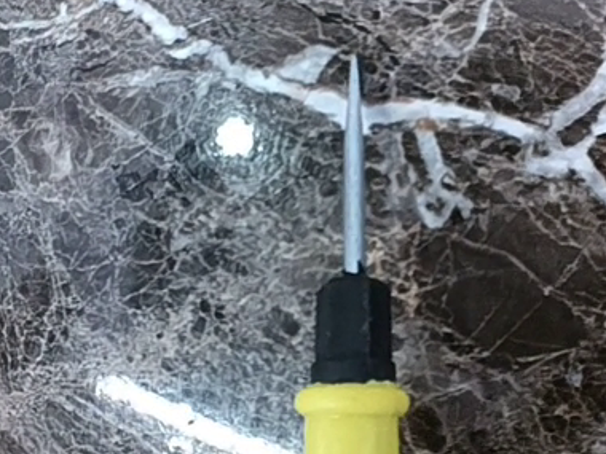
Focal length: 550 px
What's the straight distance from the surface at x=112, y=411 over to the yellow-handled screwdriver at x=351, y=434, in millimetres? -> 87 mm
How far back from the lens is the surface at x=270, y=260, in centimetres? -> 12.2 cm
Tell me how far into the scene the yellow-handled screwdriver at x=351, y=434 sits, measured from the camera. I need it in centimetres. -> 7.9 cm
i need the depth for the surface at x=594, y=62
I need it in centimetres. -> 9.7 cm
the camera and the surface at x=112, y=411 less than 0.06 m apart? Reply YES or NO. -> NO
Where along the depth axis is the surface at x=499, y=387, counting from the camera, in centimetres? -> 10.4 cm
